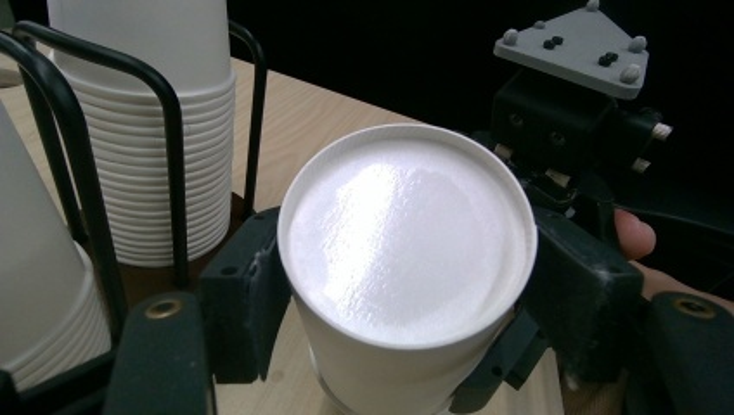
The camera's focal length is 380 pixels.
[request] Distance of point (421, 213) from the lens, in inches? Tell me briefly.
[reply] The depth of point (421, 213) is 3 in.
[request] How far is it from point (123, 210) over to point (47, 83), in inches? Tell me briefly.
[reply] The actual distance between point (123, 210) and point (47, 83) is close to 3 in.
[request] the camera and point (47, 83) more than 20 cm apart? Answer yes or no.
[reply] No.
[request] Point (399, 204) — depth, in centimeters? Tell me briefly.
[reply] The estimated depth of point (399, 204) from the camera is 9 cm.
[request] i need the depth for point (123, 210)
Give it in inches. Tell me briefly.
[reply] Point (123, 210) lies at roughly 7 in from the camera.
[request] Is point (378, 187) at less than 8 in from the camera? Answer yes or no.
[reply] Yes.
